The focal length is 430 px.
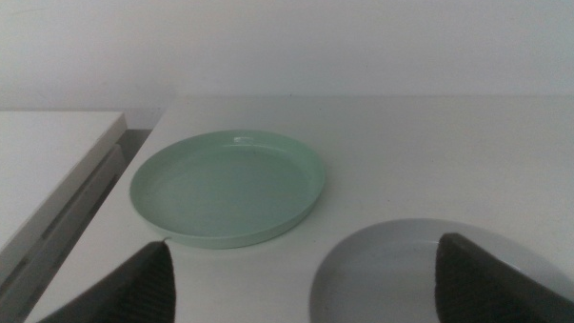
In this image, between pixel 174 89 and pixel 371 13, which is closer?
pixel 371 13

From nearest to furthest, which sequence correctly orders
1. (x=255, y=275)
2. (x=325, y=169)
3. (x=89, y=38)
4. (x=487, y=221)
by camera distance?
(x=255, y=275) → (x=487, y=221) → (x=325, y=169) → (x=89, y=38)

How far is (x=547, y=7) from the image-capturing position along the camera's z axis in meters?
0.548

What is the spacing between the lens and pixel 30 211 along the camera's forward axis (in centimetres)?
41.3

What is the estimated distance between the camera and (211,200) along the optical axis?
42.3 cm

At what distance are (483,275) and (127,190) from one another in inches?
16.09

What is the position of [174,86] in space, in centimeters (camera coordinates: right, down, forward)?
(-16.6, -11.1, 64.0)

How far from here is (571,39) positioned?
0.567 m

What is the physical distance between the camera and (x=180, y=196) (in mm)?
429

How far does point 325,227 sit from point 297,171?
93 mm

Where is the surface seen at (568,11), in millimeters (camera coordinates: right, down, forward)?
(363, -193, 548)

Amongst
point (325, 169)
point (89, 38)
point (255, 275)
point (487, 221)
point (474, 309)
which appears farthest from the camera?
point (89, 38)

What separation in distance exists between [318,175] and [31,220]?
0.890 ft

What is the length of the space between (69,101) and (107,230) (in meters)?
0.355

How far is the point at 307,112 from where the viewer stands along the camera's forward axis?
1.927 ft

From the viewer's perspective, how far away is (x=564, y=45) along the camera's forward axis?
1.875 feet

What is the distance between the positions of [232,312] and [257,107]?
0.351m

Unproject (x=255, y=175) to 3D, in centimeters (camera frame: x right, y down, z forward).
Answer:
(-3.3, 1.5, 45.7)

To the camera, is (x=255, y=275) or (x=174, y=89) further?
(x=174, y=89)

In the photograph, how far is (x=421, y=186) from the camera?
1.419 feet

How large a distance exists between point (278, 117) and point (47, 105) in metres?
0.370

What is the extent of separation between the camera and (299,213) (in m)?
0.376

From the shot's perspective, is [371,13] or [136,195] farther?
[371,13]
